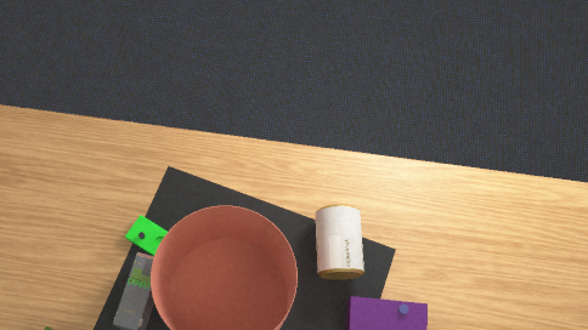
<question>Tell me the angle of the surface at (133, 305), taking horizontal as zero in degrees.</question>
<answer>0°</answer>
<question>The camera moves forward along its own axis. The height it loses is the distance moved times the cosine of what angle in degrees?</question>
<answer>21°</answer>
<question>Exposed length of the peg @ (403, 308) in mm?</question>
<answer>7 mm</answer>
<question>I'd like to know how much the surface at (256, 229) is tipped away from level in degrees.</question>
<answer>89°</answer>
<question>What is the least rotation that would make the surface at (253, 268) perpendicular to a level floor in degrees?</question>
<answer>90°</answer>
